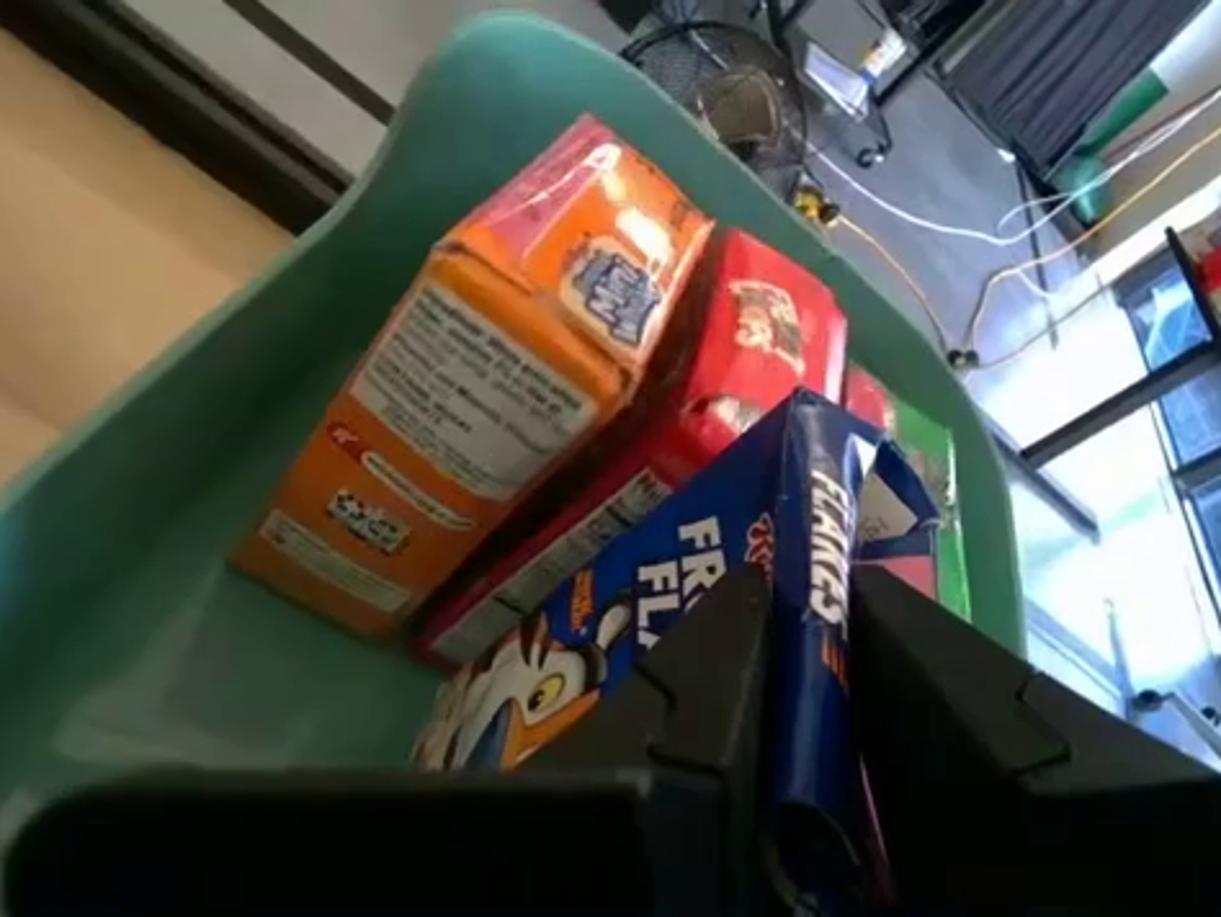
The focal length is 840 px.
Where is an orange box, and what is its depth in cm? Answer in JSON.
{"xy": [501, 364], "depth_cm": 14.6}
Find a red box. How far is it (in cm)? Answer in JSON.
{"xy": [766, 349], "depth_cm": 16.8}
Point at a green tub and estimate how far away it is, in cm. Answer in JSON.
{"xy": [112, 660], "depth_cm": 17.7}
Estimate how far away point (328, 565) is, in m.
0.192
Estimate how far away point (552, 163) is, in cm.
16.4
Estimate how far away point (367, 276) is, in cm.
21.3
